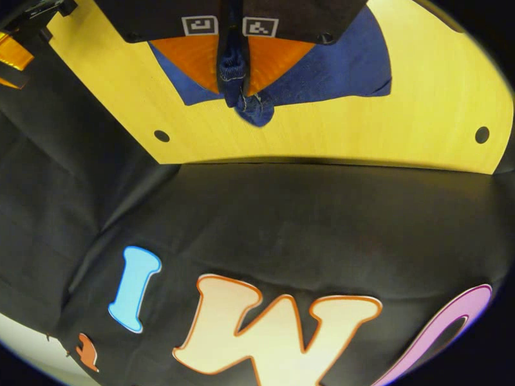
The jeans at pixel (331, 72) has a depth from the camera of 24.5 centimetres.
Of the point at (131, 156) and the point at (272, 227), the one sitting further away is the point at (131, 156).
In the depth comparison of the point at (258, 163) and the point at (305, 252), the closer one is the point at (305, 252).
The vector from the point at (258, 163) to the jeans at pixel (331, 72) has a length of 32.7 centimetres.
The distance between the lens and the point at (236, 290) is 33.6 centimetres.
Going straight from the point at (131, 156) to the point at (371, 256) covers 93.5 centimetres.
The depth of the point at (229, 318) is 30.2 centimetres.
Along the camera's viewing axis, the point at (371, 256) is 29.4 centimetres out.
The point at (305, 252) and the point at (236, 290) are 14.4 centimetres apart.
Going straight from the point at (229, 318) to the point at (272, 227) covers 21.5 centimetres.
